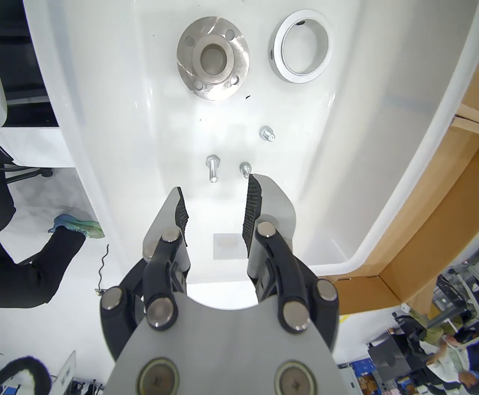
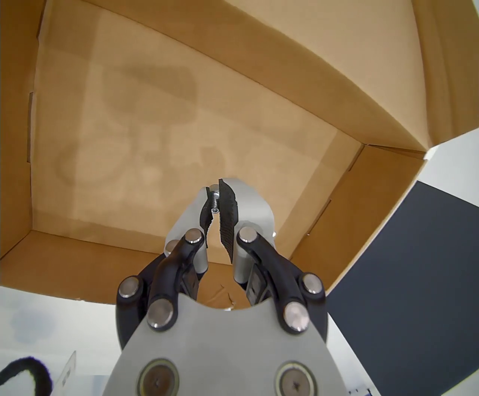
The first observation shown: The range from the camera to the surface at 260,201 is 10 cm.
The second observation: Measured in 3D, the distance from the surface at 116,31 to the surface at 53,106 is 8 cm.
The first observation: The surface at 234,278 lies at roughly 15 cm from the camera.
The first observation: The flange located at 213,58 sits 13 cm from the camera.
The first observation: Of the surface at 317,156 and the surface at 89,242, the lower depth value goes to the surface at 317,156.
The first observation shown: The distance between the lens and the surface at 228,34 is 13 cm.
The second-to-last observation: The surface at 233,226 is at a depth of 25 cm.
